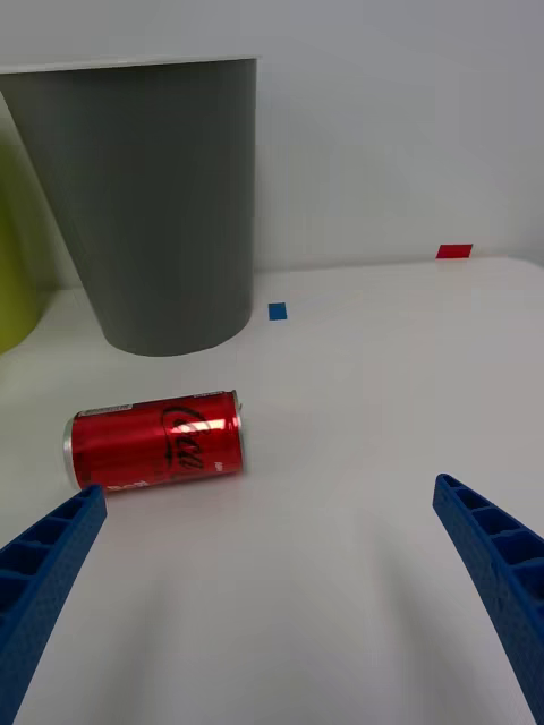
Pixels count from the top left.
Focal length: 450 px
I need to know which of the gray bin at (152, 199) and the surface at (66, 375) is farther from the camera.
surface at (66, 375)
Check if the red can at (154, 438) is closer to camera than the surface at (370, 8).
Yes.
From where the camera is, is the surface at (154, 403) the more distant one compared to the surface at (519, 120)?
No.
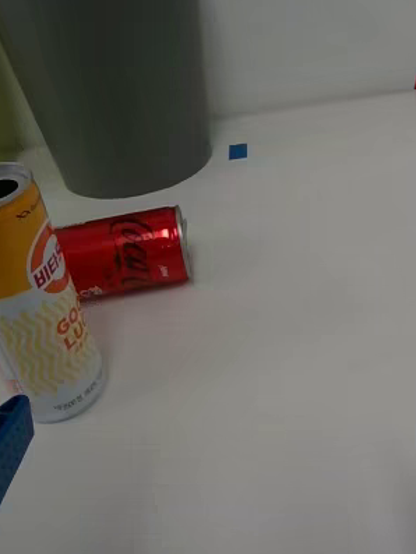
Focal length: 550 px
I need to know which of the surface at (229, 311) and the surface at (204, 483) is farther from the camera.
surface at (229, 311)
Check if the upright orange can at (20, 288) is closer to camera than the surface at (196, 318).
Yes.
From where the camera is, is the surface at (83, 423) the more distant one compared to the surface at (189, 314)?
No.
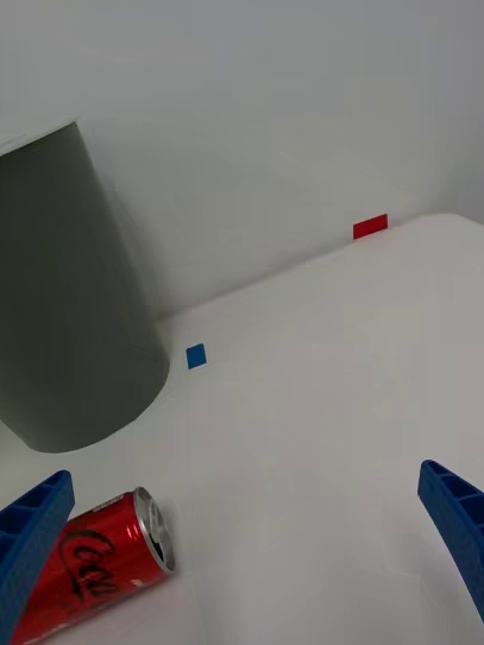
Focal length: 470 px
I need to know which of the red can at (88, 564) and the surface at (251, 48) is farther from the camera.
surface at (251, 48)
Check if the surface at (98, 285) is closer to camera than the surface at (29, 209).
No.
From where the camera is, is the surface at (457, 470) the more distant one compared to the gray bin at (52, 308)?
No.
